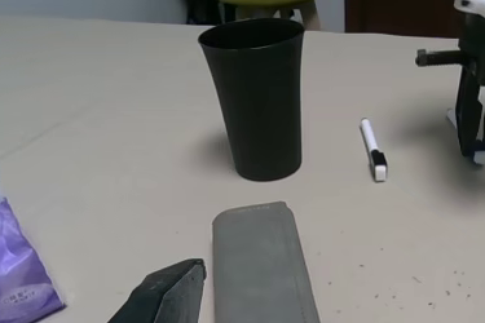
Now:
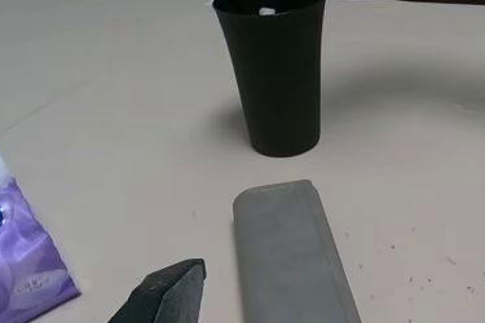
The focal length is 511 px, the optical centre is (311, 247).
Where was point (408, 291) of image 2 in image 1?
[372, 306]
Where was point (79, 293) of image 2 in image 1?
[63, 306]
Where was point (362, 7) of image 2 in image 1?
[351, 40]
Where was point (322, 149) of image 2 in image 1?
[304, 173]
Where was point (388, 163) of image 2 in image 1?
[364, 187]
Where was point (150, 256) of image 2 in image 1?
[133, 272]
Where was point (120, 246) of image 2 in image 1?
[106, 263]
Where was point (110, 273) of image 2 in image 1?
[94, 288]
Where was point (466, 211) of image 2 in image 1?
[434, 232]
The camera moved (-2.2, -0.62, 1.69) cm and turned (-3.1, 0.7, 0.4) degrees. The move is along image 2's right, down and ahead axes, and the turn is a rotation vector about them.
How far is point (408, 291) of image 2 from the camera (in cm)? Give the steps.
Match in image 1: (372, 306)
Lens distortion: small
Without the rotation = (372, 306) rotated by (3.1, -0.7, -0.4) degrees = (366, 278)
Parallax in x = 366 - 408 = -42 px
Pixels from centre = 366 - 311 = 55 px
Depth = (focal length * move right - pixels from centre * move ahead) / parallax = (511 * (-2.2) - 55 * 1.69) / (-42) = (-1124.2 - 92.95) / (-42) = -1217.15 / (-42) = 29.0 cm
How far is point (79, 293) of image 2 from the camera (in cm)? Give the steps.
Match in image 1: (63, 306)
Lens distortion: small
Without the rotation = (63, 306) rotated by (3.1, -0.7, -0.4) degrees = (57, 280)
Parallax in x = 57 - 79 = -22 px
Pixels from centre = 57 - 311 = -254 px
Depth = (focal length * move right - pixels from centre * move ahead) / parallax = (511 * (-2.2) - (-254) * 1.69) / (-22) = (-1124.2 - (-429.26)) / (-22) = -694.94 / (-22) = 31.6 cm
